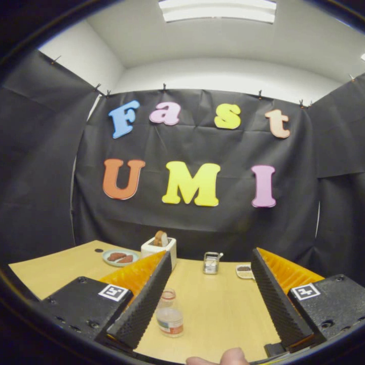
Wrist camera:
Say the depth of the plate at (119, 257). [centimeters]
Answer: The depth is 76 centimeters.
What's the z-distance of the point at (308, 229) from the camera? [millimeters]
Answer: Roughly 819 millimeters.
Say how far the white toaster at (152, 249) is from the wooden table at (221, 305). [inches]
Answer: It comes to 14 inches.
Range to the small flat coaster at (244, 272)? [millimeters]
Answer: 617 millimeters or so.
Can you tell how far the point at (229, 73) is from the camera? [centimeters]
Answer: Its depth is about 133 centimeters.
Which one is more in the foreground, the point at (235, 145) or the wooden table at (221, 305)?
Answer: The nearer one is the wooden table at (221, 305).
